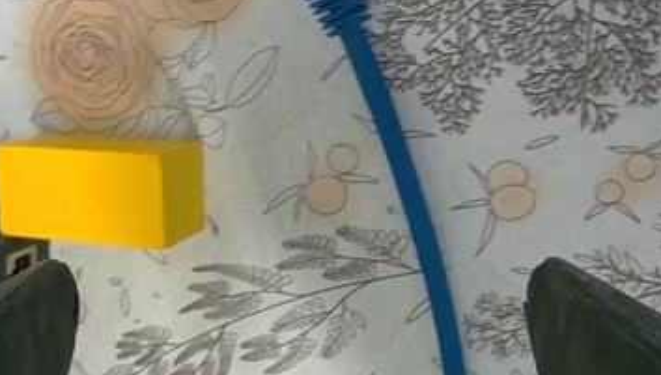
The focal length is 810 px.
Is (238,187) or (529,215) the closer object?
(529,215)

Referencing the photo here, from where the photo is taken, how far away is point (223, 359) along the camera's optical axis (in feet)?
0.756

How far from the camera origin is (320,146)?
211 mm

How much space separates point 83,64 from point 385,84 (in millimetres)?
87

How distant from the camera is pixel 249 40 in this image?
8.30 inches

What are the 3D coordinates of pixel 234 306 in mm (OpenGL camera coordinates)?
(-27, -33, -226)

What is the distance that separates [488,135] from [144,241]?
89 millimetres

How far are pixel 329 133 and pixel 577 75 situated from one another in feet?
0.205

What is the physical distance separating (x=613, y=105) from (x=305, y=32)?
0.252ft

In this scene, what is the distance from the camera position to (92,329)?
241 millimetres

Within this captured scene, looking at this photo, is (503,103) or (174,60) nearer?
(503,103)

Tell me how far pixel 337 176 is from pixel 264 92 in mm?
29

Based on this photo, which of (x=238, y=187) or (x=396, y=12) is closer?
(x=396, y=12)

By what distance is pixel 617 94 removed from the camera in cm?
18.8

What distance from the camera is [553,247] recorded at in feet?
0.652

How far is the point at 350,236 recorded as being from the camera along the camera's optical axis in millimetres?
213

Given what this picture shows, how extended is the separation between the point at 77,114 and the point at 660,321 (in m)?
0.171

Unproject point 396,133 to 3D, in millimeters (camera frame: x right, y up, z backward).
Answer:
(16, 13, -198)

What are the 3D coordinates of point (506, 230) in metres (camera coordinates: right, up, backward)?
(0.043, -0.011, -0.201)

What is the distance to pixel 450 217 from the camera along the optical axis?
0.205 meters

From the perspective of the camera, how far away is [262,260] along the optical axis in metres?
0.221
